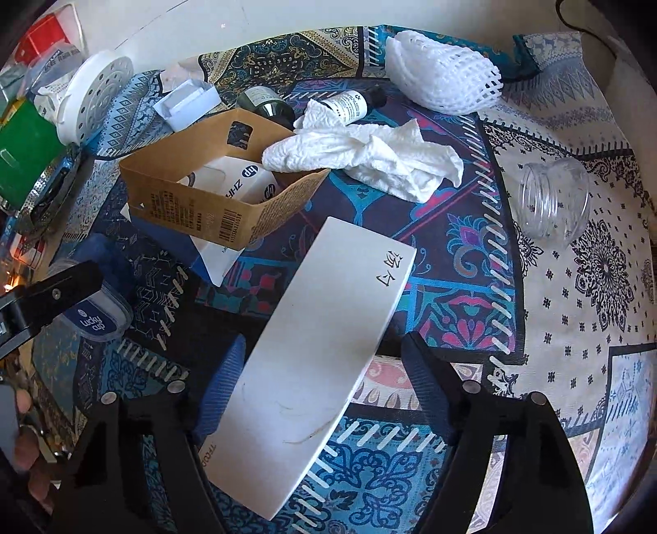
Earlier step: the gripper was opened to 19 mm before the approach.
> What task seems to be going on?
gripping a box among clutter
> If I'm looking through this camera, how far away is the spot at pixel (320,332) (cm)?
10.4 cm.
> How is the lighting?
Bright light falls on the right side, while the lower corners are dark.
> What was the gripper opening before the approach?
19 mm
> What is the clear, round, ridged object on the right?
a transparent jar or cup
